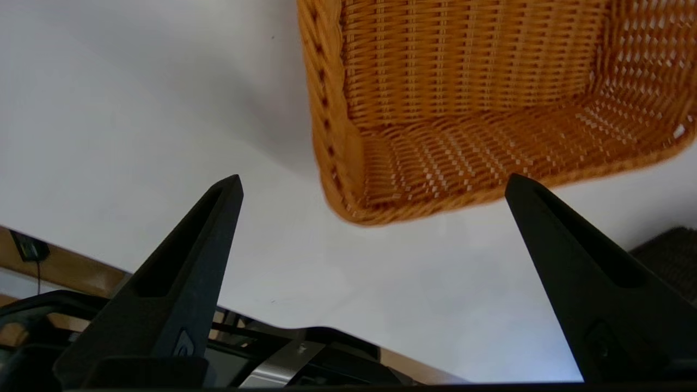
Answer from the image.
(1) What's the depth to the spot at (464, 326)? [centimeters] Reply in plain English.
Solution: The spot at (464, 326) has a depth from the camera of 45 centimeters.
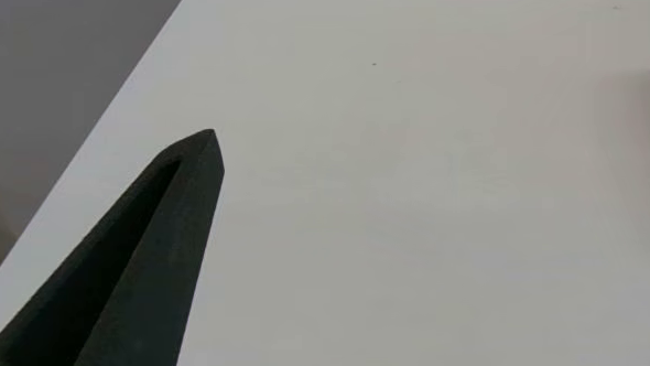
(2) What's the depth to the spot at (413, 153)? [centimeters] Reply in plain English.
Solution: The spot at (413, 153) has a depth from the camera of 45 centimeters.
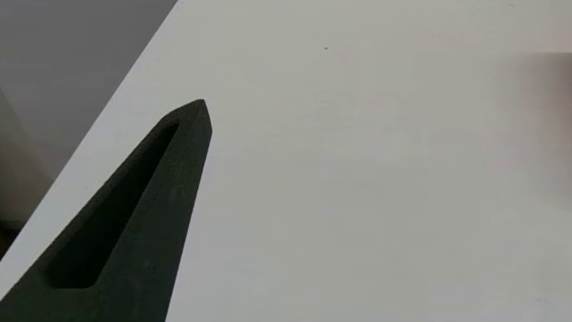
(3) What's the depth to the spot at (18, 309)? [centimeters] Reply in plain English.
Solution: The spot at (18, 309) has a depth from the camera of 8 centimeters.
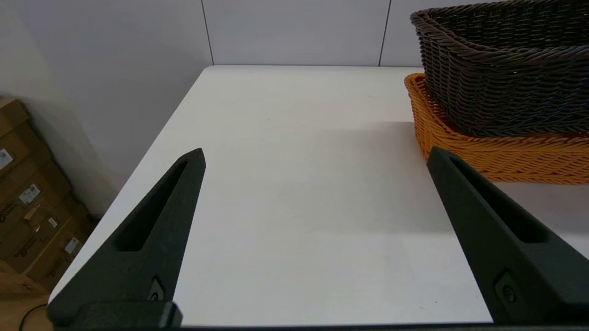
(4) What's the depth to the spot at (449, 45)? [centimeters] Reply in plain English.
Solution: The spot at (449, 45) has a depth from the camera of 32 centimeters.
